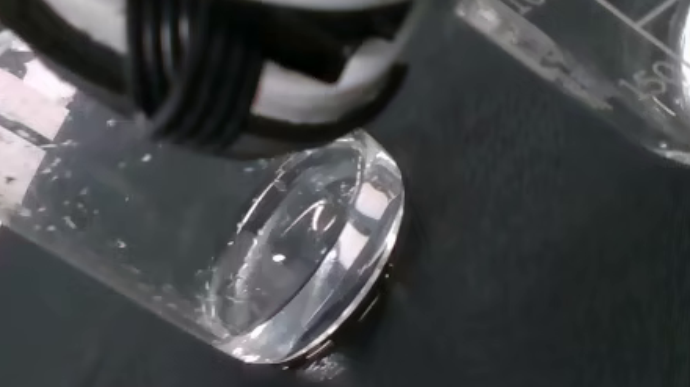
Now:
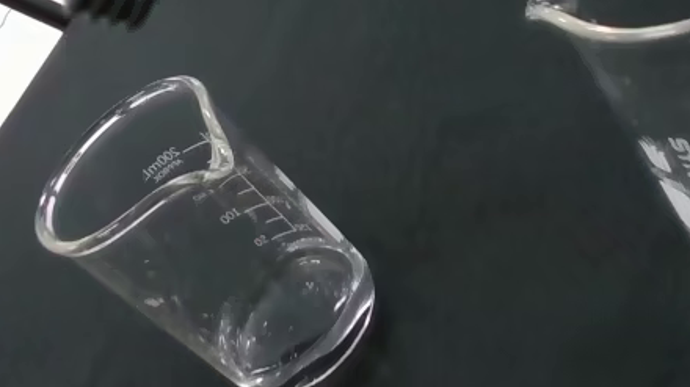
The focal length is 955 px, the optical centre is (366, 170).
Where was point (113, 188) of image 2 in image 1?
hidden
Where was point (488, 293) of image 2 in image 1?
[565, 177]
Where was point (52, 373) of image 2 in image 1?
[70, 363]
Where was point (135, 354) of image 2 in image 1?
[149, 329]
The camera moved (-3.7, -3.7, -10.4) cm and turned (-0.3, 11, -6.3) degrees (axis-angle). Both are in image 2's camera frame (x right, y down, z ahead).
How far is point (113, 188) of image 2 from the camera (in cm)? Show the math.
In image 1: hidden, so can't triangulate
Depth by eye ≈ 32.4 cm
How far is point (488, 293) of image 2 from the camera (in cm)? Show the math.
In image 1: (565, 177)
Lens distortion: small
With the camera's turn undone = (565, 177) rotated by (0.3, -11, 6.3) degrees = (378, 183)
Parallax in x = 378 − 488 = -110 px
Pixels from centre = 378 − 366 = 12 px
Depth = (focal length × move right − pixels from centre × move ahead) / parallax = (955 × (-3.7) − 12 × (-10.4)) / (-110) = (-3533.5 − (-124.8)) / (-110) = -3408.7 / (-110) = 31.0 cm
